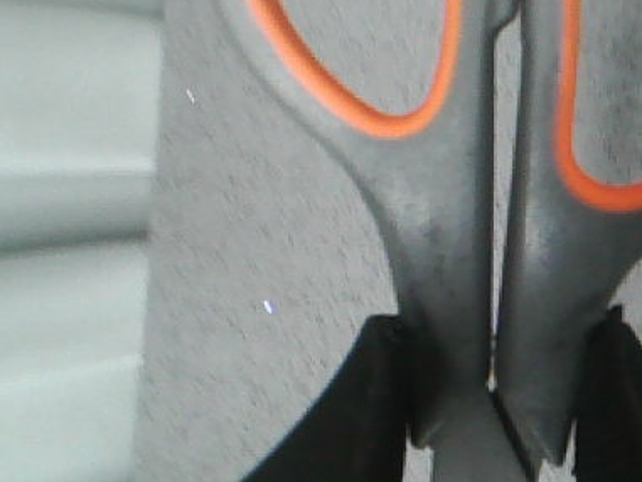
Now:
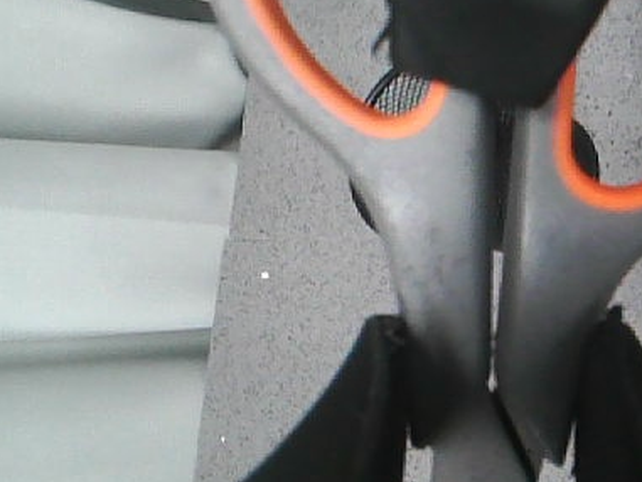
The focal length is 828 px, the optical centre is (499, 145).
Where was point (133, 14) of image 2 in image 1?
out of view
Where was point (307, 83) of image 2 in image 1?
moved
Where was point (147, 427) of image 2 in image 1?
[106, 68]
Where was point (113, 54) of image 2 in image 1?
out of view
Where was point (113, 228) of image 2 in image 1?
out of view
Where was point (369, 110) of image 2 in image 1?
moved
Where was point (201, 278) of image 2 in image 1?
out of view
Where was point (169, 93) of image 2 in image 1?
out of view
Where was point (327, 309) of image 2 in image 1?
out of view
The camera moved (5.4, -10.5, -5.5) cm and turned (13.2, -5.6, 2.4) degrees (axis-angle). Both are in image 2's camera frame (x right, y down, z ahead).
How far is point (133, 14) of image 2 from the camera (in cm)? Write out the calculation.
Match in image 1: out of view, so can't triangulate
Depth ≈ 57.0 cm
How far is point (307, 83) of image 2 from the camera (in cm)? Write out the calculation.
Match in image 1: it moved, so can't triangulate
Depth ≈ 10.6 cm
